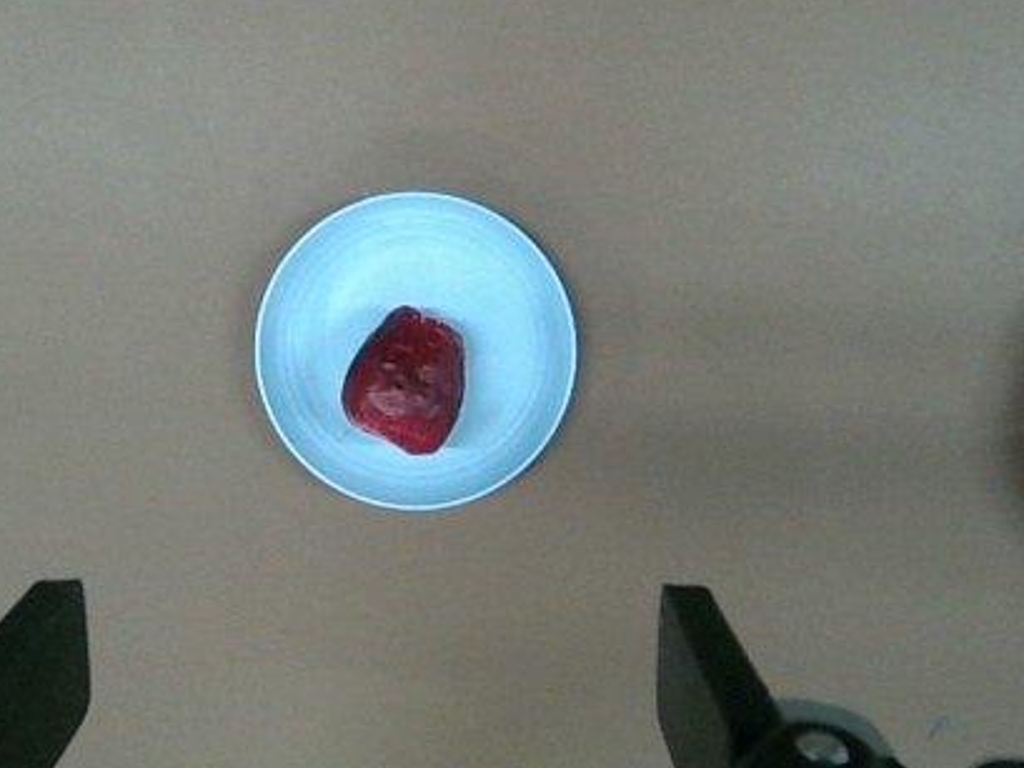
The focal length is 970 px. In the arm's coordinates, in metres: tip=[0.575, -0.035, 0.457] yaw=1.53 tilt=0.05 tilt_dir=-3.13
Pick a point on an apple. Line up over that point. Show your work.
Apple: pixel (406, 378)
Going straight down, the gripper lands at: (418, 361)
Offset right in the picture ≈ -0.007 m
Offset up in the picture ≈ -0.008 m
Picture right, in the arm's axes = (cos(yaw), sin(yaw)) = (cos(1.53), sin(1.53)) = (0.041, 0.999)
Picture up, in the arm's axes = (-sin(yaw), cos(yaw)) = (-0.999, 0.041)
Move = offset right · picture right + offset up · picture up = -0.007 · (0.041, 0.999) + (-0.008) · (-0.999, 0.041) = (0.008, -0.007) m
Target = tip + move = (0.575, -0.035) + (0.008, -0.007) = (0.583, -0.042) m
Distance to move = √(0.008² + (-0.007)²) = 0.011 m
Already lined up (within 0.02 m)? 0.011 < 0.02, so yes
